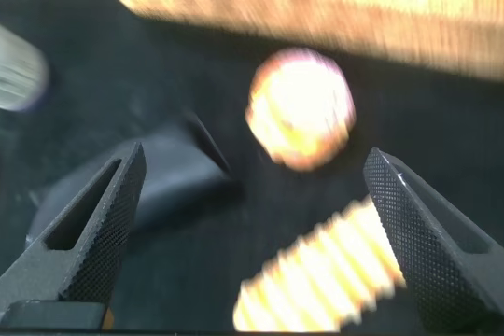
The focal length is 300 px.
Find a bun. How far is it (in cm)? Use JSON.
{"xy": [299, 106], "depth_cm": 19.4}
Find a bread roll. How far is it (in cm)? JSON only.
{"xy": [328, 274], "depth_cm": 20.4}
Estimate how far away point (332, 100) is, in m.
0.19
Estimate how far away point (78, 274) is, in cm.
7.4
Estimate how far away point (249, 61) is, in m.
0.26
